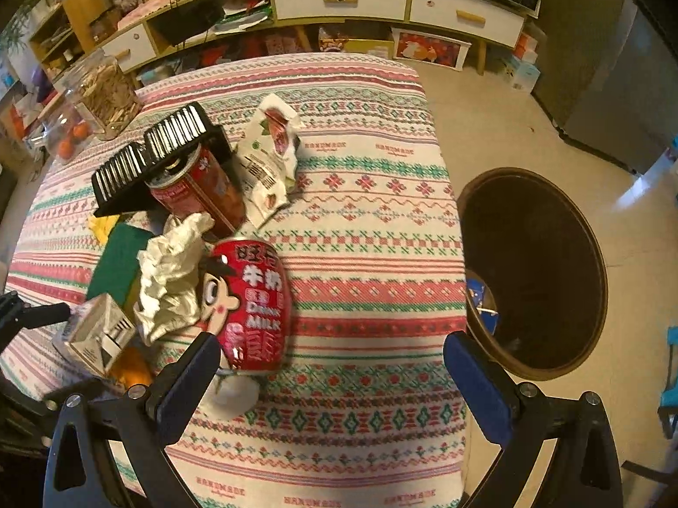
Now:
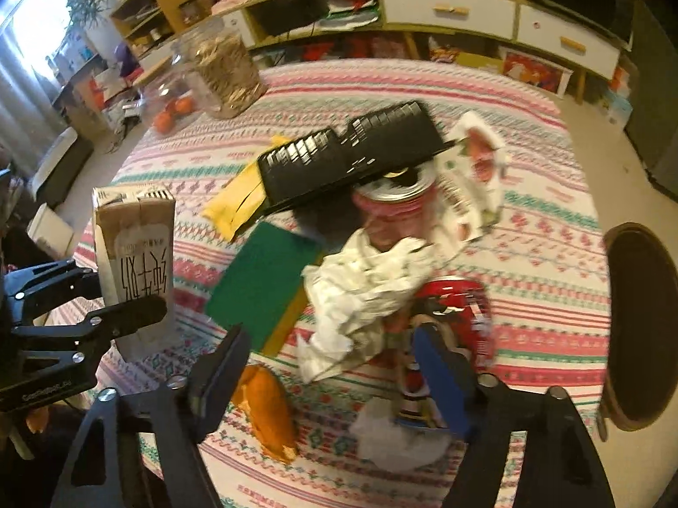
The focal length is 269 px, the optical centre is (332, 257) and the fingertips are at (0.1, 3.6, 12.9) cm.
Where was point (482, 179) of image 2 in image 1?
[280, 151]
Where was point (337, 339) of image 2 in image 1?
[149, 301]
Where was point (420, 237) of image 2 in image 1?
[204, 211]
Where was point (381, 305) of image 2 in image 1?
[169, 269]
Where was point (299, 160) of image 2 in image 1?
[115, 170]
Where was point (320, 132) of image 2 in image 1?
[128, 146]
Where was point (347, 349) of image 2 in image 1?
[156, 308]
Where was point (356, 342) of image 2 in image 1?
[167, 304]
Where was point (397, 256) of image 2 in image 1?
[183, 229]
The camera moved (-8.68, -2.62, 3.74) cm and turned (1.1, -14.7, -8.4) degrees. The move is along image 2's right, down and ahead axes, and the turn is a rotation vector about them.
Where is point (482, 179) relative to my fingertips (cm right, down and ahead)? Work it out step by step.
Same point in image 1: (280, 151)
Lens distortion: too large to triangulate
Estimated depth: about 17.0 cm
Right of the camera: about 11.0 cm
Down from the camera: about -5.7 cm
Offset = (right, down, depth) - fingertips = (11.0, -5.7, 17.0) - (0.1, 3.6, 12.9) = (10.9, -9.3, 4.1) cm
Between the fingers? no
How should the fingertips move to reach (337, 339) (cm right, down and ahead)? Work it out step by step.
Same point in image 1: (149, 301)
Lens distortion: too large to triangulate
Estimated depth: about 13.5 cm
Right of the camera = (x - centre x) * depth / focal length = (337 - 332) * 13.5 / 269 = 0.3 cm
Down from the camera = (y - centre y) * depth / focal length = (339 - 257) * 13.5 / 269 = 4.1 cm
Offset = (right, down, depth) - fingertips = (0.3, 4.1, 13.5) - (0.1, 3.6, 12.9) = (0.2, 0.5, 0.6) cm
Between the fingers? yes
